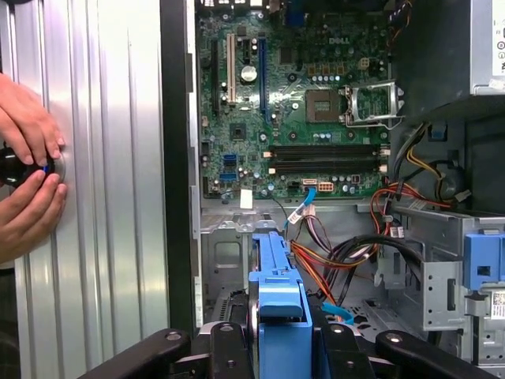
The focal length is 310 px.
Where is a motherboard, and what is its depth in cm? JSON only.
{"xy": [278, 138], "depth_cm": 40.3}
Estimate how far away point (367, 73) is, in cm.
39.9
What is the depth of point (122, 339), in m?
0.434
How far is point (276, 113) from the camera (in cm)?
40.2
